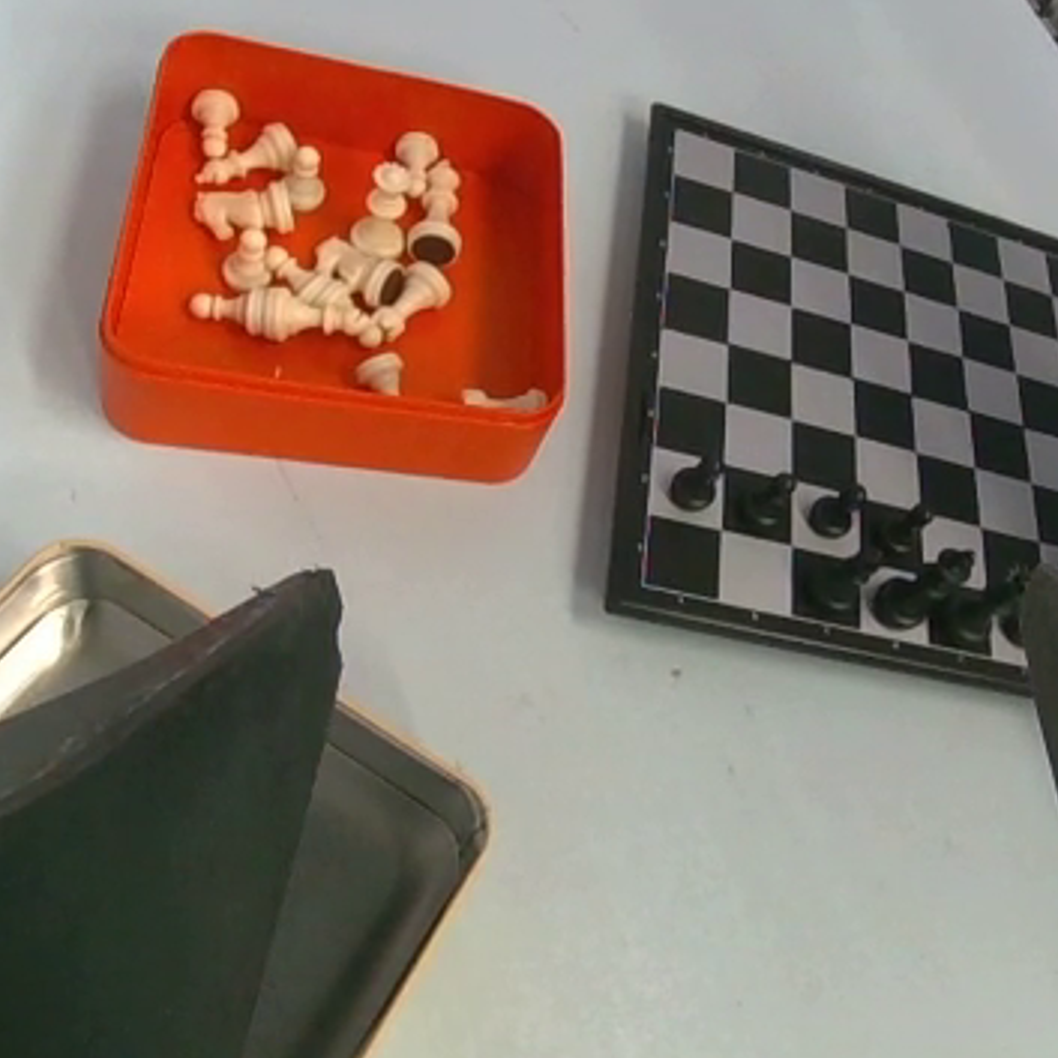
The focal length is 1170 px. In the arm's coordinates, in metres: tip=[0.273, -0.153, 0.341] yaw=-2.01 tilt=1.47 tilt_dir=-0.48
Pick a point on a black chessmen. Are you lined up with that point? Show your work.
Black chessmen: pixel (900, 600)
Where the gripper would land, going straight down: (347, 963)
Gap right in the picture ≈ 0.220 m
Gap up in the picture ≈ 0.161 m
Picture right, in the arm's axes = (cos(yaw), sin(yaw)) = (cos(-2.01), sin(-2.01)) = (-0.425, -0.905)
Picture up, in the arm's axes = (-sin(yaw), cos(yaw)) = (0.905, -0.425)
Move = gap right · picture right + gap up · picture up = 0.220 · (-0.425, -0.905) + 0.161 · (0.905, -0.425) = (0.052, -0.268) m
Goal = tip + move = (0.273, -0.153) + (0.052, -0.268) = (0.325, -0.421) m
Distance to move = √(0.052² + (-0.268)²) = 0.273 m
Lined up (within 0.02 m)? 0.273 ≥ 0.02, so no
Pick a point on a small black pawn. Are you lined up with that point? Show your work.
Small black pawn: pixel (834, 511)
Where the gripper would land, going straight down: (347, 963)
Gap right in the picture ≈ 0.192 m
Gap up in the picture ≈ 0.204 m
Picture right, in the arm's axes = (cos(yaw), sin(yaw)) = (cos(-2.01), sin(-2.01)) = (-0.425, -0.905)
Picture up, in the arm's axes = (-sin(yaw), cos(yaw)) = (0.905, -0.425)
Move = gap right · picture right + gap up · picture up = 0.192 · (-0.425, -0.905) + 0.204 · (0.905, -0.425) = (0.103, -0.260) m
Goal = tip + move = (0.273, -0.153) + (0.103, -0.260) = (0.376, -0.413) m
Distance to move = √(0.103² + (-0.260)²) = 0.280 m
Lined up (within 0.02 m)? 0.280 ≥ 0.02, so no
